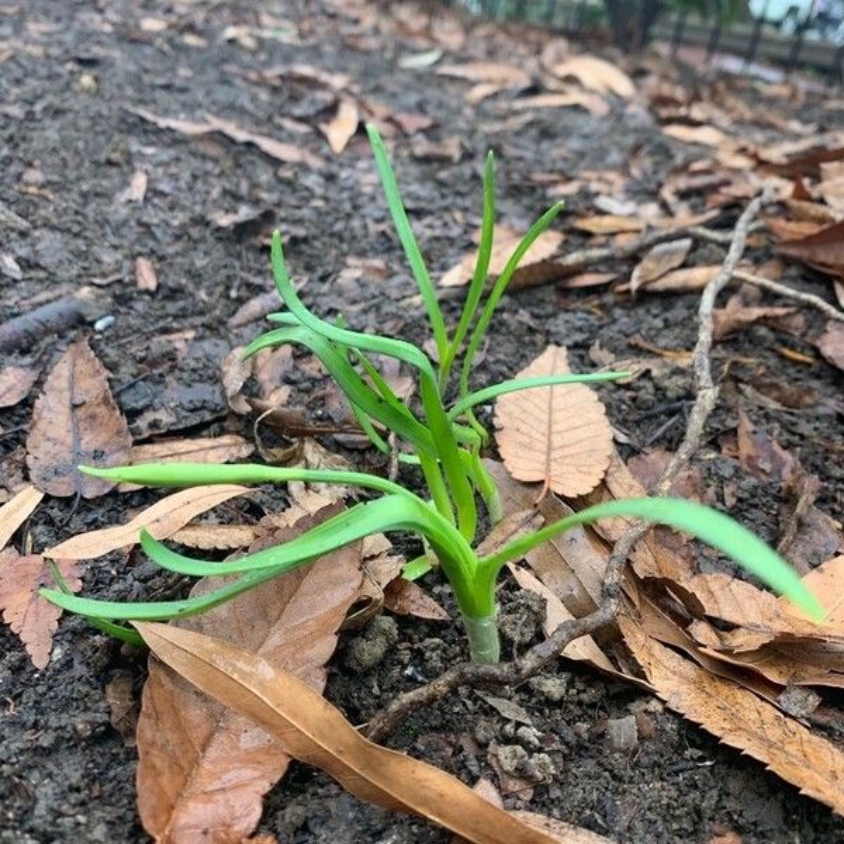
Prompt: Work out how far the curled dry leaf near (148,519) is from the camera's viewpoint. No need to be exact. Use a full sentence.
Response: The z-distance from the camera to the curled dry leaf near (148,519) is 34cm.

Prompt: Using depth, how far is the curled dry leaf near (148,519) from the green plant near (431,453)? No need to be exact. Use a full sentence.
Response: The direct distance between the curled dry leaf near (148,519) and the green plant near (431,453) works out to 8cm.

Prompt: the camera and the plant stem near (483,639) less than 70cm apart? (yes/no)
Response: yes

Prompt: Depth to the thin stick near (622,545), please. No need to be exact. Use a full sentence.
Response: Seen from the camera, the thin stick near (622,545) lies at a depth of 34cm.

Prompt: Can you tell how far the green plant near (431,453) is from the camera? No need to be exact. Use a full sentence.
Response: The camera sees the green plant near (431,453) at a depth of 32cm.

